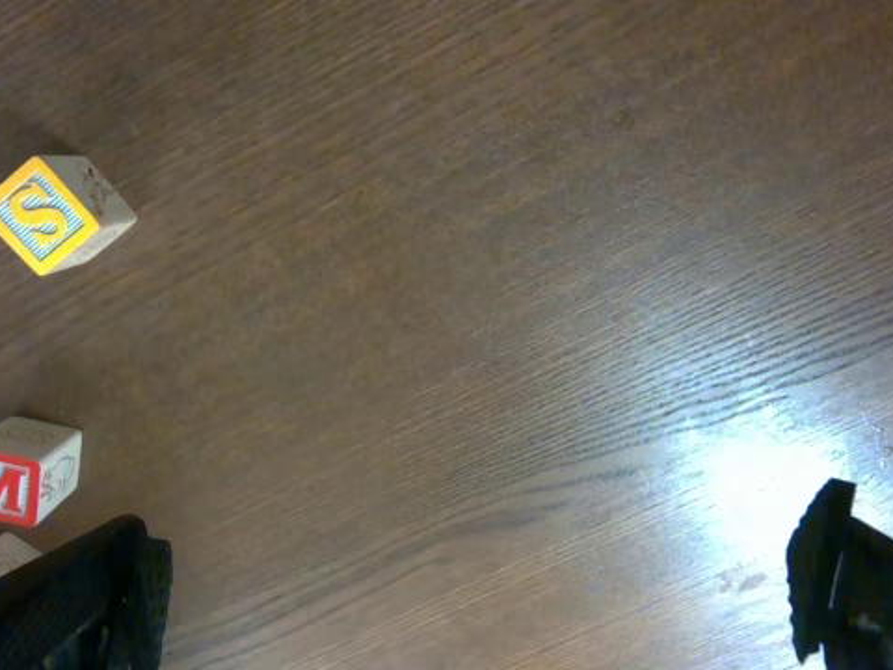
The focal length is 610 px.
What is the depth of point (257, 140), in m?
0.231
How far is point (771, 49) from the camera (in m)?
0.231
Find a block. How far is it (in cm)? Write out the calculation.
Location: (56, 211)
Opposite edges: (14, 250), (102, 173)
Apparent size = √((102 − 14)² + (250 − 173)²) = 117 px
Actual size ≈ 4.1 cm
Depth = focal length × actual size / apparent size = 610 × 4.1 / 117 = 21.4 cm
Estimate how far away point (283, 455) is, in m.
0.269
